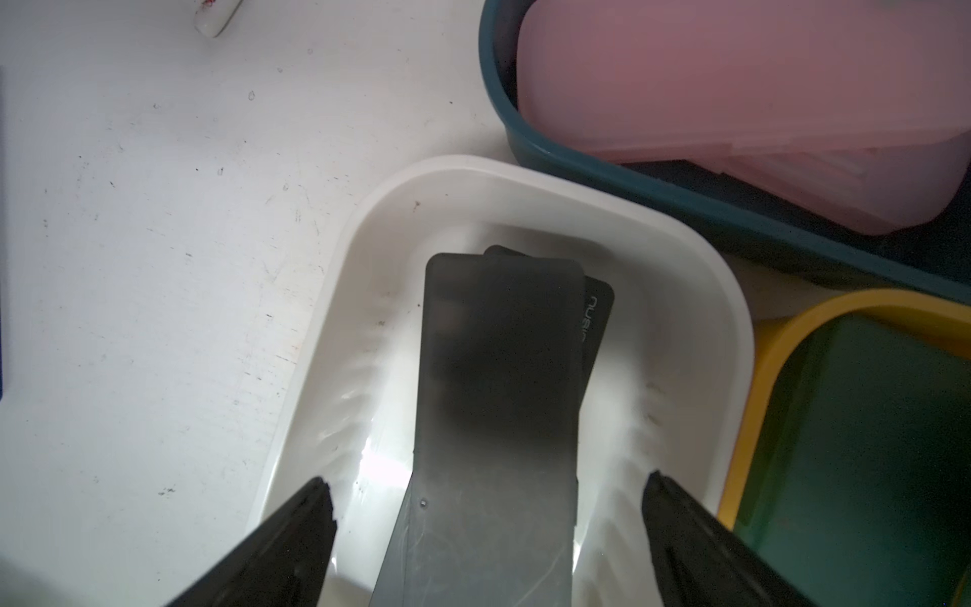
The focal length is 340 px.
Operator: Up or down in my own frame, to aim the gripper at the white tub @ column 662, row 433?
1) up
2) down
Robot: 2) down
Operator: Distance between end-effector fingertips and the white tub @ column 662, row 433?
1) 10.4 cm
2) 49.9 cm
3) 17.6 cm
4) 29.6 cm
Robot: 1) 10.4 cm
